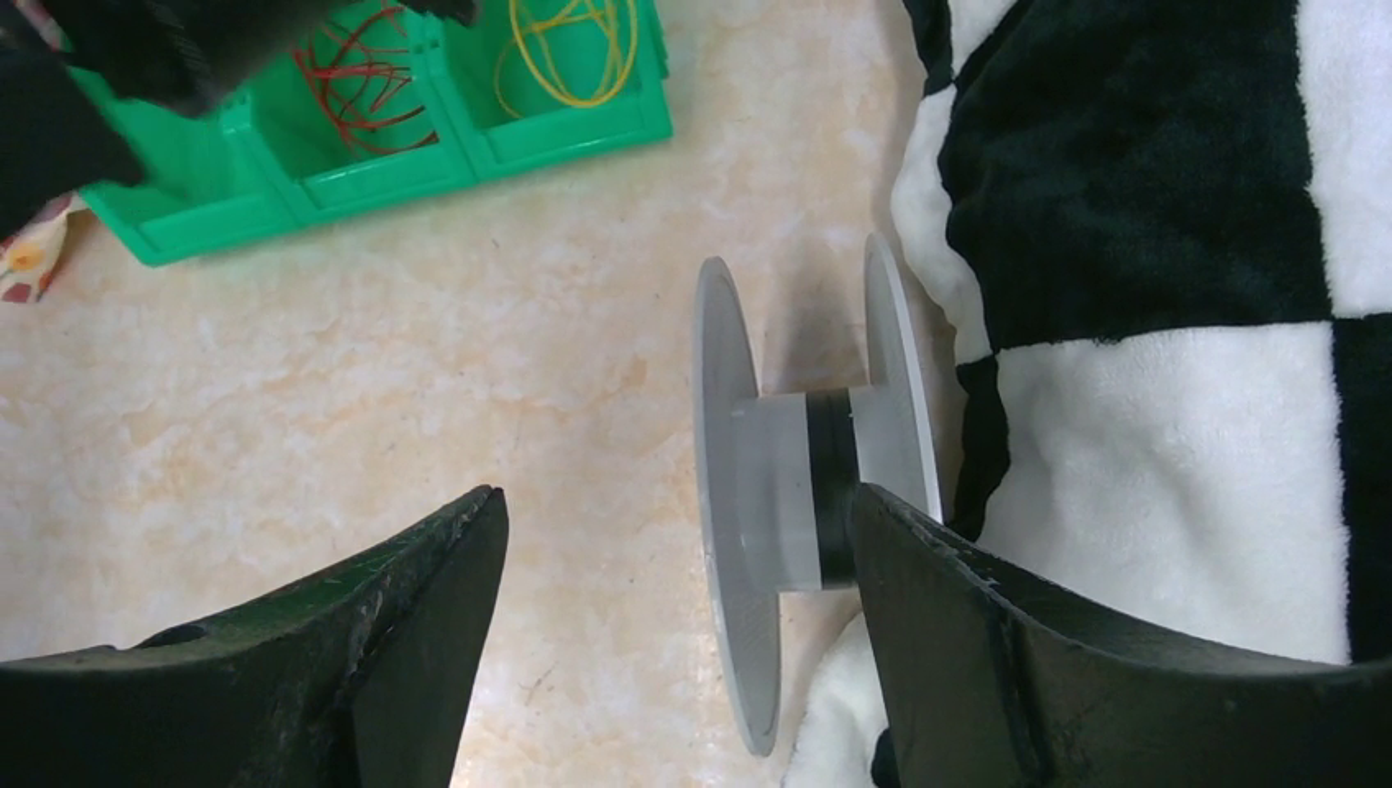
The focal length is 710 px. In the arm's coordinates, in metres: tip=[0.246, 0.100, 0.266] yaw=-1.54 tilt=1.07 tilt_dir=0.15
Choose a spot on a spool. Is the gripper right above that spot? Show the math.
Spool: pixel (790, 447)
Spot straight below the gripper: (745, 512)
Gap right in the picture ≈ 0.016 m
Gap up in the picture ≈ 0.024 m
Picture right, in the arm's axes = (cos(yaw), sin(yaw)) = (cos(-1.54), sin(-1.54)) = (0.031, -1.000)
Picture up, in the arm's axes = (-sin(yaw), cos(yaw)) = (1.000, 0.031)
Move = gap right × picture right + gap up × picture up = 0.016 × (0.031, -1.000) + 0.024 × (1.000, 0.031) = (0.024, -0.015) m
Target = tip + move = (0.246, 0.100) + (0.024, -0.015) = (0.270, 0.085) m
Distance to move = √(0.024² + (-0.015)²) = 0.028 m
Lined up (within 0.02 m)? 0.028 ≥ 0.02, so no
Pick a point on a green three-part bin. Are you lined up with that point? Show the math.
Green three-part bin: pixel (258, 176)
Spot straight below the gripper: (745, 512)
Gap right in the picture ≈ -0.300 m
Gap up in the picture ≈ 0.198 m
Picture right, in the arm's axes = (cos(yaw), sin(yaw)) = (cos(-1.54), sin(-1.54)) = (0.031, -1.000)
Picture up, in the arm's axes = (-sin(yaw), cos(yaw)) = (1.000, 0.031)
Move = gap right × picture right + gap up × picture up = -0.300 × (0.031, -1.000) + 0.198 × (1.000, 0.031) = (0.189, 0.306) m
Target = tip + move = (0.246, 0.100) + (0.189, 0.306) = (0.435, 0.406) m
Distance to move = √(0.189² + 0.306²) = 0.360 m
Lined up (within 0.02 m)? 0.360 ≥ 0.02, so no
